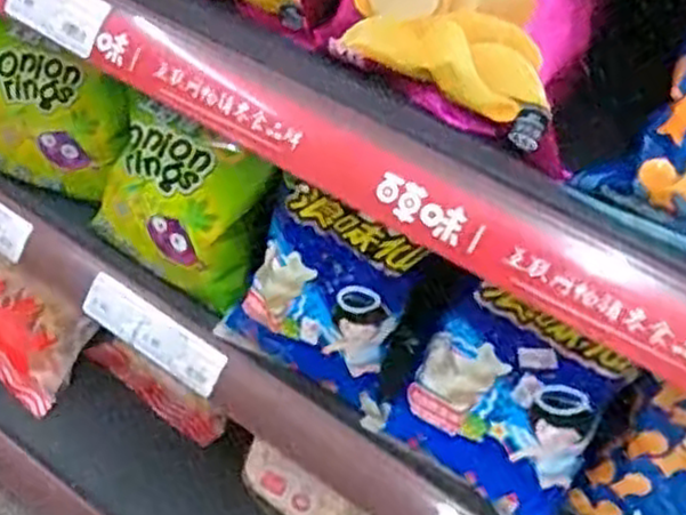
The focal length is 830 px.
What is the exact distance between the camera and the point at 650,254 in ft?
1.47

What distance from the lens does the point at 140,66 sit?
51.0cm

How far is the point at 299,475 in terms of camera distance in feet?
2.88

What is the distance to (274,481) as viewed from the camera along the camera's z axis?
2.905 ft

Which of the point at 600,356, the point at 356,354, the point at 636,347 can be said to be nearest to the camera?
the point at 636,347

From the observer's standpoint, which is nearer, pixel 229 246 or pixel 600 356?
pixel 600 356

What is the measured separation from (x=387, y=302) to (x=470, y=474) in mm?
130

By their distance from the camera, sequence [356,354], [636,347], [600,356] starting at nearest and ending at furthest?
[636,347] < [600,356] < [356,354]

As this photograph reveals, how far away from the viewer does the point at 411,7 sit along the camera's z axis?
455mm

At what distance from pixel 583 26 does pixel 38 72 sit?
16.92 inches

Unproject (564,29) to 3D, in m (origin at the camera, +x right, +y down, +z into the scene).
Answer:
(0.106, -0.113, 0.430)

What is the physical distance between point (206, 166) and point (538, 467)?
11.60 inches

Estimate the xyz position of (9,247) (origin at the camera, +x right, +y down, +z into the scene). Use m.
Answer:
(-0.313, -0.008, 0.742)

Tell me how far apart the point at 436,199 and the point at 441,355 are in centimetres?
14.9

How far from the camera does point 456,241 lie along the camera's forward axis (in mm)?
459

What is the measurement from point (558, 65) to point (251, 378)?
0.36 m

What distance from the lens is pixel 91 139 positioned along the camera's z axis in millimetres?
679

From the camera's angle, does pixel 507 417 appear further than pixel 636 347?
Yes

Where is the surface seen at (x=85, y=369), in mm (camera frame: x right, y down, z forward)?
(-299, 131, 937)

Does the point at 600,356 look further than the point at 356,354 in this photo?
No

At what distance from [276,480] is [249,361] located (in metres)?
0.26

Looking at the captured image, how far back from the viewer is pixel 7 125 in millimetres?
670

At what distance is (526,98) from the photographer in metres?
0.44
